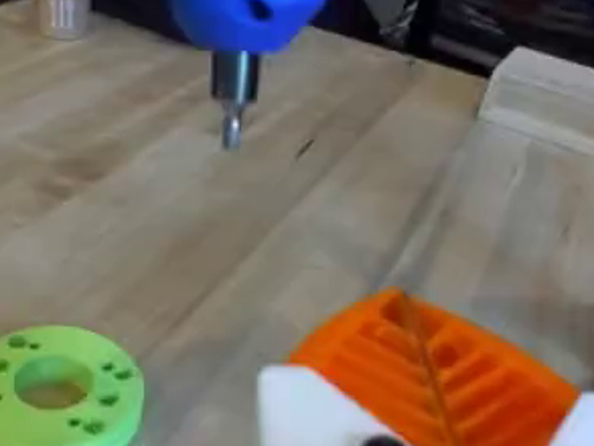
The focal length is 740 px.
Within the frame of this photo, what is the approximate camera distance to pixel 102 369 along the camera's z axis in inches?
14.18

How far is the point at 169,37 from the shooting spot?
85.0cm

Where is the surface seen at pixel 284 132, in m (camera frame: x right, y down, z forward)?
(-0.012, -0.083, 0.700)

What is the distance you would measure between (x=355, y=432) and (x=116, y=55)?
0.723 m

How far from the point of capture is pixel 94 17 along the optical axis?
86.4cm

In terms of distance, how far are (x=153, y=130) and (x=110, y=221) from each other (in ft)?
0.516

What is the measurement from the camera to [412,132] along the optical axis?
0.759 meters

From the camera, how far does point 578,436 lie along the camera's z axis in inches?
4.77

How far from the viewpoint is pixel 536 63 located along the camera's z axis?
851 mm

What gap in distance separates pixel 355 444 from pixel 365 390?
0.022 metres

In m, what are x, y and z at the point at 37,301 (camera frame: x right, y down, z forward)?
(-0.155, 0.046, 0.425)

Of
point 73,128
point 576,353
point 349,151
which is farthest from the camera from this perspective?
point 349,151

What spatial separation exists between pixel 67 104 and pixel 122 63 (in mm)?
120

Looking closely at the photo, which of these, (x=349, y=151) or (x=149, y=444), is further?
(x=349, y=151)

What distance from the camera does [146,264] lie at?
478mm

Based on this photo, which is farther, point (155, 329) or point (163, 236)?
point (163, 236)

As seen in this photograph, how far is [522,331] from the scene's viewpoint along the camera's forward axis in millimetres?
504

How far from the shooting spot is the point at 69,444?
316 millimetres

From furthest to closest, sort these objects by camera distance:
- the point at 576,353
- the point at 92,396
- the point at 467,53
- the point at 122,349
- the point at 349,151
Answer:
the point at 467,53
the point at 349,151
the point at 576,353
the point at 122,349
the point at 92,396

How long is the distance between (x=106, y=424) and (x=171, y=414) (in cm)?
4.8

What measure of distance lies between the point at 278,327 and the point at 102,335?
10.8 cm

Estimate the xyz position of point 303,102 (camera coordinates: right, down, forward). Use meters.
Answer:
(0.005, -0.122, 0.770)

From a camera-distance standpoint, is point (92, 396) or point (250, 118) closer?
point (92, 396)
